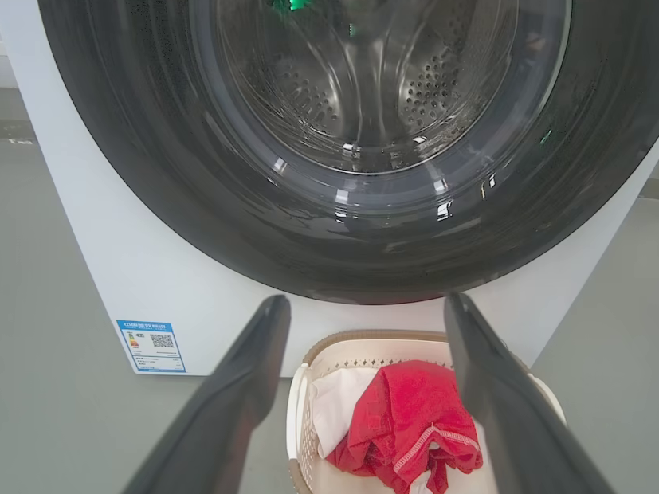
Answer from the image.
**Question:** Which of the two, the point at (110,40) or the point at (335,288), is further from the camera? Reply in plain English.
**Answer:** Comparing the point at (335,288) and the point at (110,40), the more distant object is the point at (335,288).

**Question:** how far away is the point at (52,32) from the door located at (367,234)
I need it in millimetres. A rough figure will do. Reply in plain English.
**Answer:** The real-world distance between the door located at (367,234) and the point at (52,32) is approximately 285 mm.

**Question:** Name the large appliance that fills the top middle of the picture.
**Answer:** It is a front-loading washing machine.

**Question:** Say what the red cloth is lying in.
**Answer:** The red cloth is lying in a white basket.

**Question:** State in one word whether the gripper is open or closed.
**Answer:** Open

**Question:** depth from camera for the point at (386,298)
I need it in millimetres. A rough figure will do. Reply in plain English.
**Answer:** Seen from the camera, the point at (386,298) lies at a depth of 411 mm.

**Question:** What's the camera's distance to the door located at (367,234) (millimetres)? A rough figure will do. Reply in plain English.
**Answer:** Seen from the camera, the door located at (367,234) lies at a depth of 385 mm.

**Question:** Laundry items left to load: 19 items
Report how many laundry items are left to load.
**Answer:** 19 items

